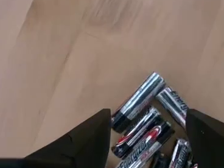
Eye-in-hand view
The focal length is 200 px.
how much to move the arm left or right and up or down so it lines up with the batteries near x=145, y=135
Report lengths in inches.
Left by 0.1 in, down by 1.1 in.
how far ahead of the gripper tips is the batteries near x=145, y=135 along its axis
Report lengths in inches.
0.9 in.
